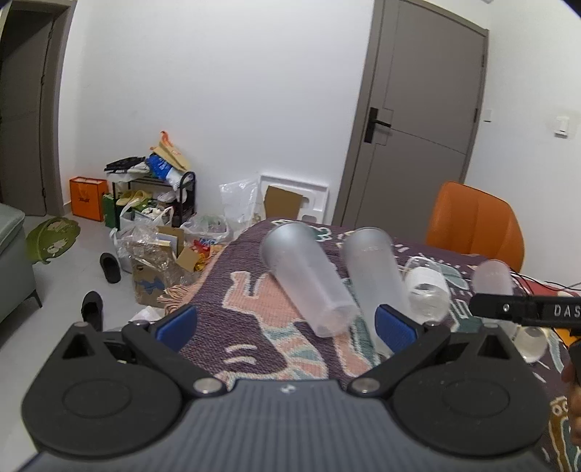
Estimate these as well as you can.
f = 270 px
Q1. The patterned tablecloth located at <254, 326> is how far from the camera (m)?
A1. Approximately 0.30 m.

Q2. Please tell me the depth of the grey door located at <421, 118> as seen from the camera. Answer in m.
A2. Approximately 1.46 m.

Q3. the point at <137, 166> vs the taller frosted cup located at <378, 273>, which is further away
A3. The point at <137, 166>.

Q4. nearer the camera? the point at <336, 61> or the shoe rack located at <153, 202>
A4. The point at <336, 61>.

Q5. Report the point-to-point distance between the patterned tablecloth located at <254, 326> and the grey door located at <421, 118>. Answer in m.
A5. Approximately 1.73 m.

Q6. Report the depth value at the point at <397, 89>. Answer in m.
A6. Approximately 1.40 m.

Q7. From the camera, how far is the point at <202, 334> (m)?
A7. Approximately 0.27 m.

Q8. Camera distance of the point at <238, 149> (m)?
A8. Approximately 1.69 m.

